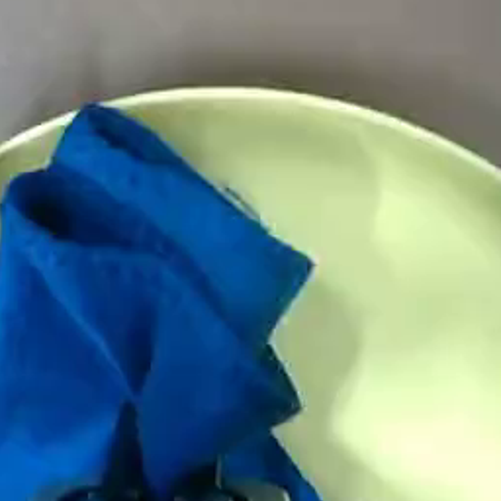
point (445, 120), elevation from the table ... 0.0 in.
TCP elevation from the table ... 0.8 in.
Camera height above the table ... 6.3 in.
